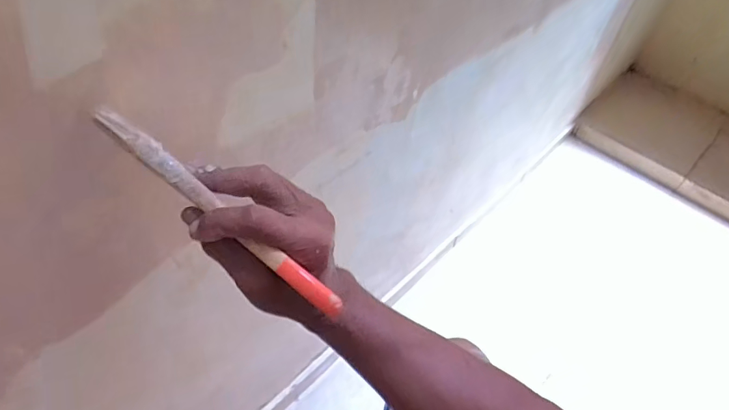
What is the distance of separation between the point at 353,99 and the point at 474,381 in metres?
0.368

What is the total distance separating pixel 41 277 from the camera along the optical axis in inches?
15.46

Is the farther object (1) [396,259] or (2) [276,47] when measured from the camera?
(1) [396,259]

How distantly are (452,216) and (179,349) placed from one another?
788mm

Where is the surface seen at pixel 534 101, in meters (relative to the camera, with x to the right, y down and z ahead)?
(0.421, -0.256, 1.149)

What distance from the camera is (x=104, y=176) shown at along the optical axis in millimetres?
376

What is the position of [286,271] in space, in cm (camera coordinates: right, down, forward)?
(-4.9, 4.2, 29.1)

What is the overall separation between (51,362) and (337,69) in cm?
42.4

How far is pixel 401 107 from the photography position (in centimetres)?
68.9

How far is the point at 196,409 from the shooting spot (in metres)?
0.738

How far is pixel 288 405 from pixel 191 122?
0.830 m

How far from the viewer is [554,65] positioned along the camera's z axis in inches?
44.29

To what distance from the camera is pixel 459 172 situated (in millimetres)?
1039

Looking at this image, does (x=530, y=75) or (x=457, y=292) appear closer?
(x=530, y=75)

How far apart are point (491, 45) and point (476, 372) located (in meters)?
0.608

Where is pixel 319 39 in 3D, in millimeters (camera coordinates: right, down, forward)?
(-47, -173, 483)

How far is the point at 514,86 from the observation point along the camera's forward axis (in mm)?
1010

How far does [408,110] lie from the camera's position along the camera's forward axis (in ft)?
2.327

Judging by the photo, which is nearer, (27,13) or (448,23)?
(27,13)

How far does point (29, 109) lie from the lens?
30.8 centimetres

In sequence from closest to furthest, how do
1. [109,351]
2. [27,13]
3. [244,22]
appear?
[27,13] < [244,22] < [109,351]

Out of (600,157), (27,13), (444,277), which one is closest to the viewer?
(27,13)

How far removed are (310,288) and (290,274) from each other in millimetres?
15
